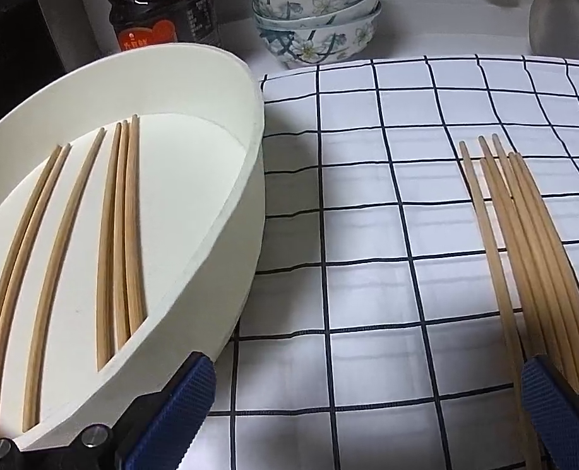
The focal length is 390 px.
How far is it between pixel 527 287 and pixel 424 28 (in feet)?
1.104

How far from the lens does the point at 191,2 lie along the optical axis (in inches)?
11.23

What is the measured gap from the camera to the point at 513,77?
27.6cm

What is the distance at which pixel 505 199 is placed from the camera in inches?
8.28

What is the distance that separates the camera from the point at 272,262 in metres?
0.214

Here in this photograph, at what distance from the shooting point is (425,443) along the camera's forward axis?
141mm

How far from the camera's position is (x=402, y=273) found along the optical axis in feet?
0.644

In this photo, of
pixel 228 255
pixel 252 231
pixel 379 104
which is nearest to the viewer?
pixel 228 255

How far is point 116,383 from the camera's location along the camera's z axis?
10.3 centimetres

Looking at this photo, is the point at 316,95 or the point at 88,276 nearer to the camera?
the point at 88,276

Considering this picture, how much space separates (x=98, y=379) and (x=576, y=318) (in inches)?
8.35

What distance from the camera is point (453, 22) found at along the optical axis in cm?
36.8

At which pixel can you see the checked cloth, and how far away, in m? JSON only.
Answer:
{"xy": [401, 205], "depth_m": 0.224}

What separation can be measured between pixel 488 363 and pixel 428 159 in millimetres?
144

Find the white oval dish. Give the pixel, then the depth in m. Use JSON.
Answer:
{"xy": [237, 231], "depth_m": 0.141}

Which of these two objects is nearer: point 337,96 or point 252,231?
point 252,231

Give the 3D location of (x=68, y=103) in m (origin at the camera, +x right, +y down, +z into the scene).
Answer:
(-0.193, -0.110, 0.279)

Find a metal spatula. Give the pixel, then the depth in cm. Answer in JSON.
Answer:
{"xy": [565, 16], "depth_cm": 26.4}

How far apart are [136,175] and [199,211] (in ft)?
0.224

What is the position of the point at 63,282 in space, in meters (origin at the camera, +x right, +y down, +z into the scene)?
(-0.136, 0.026, 0.201)
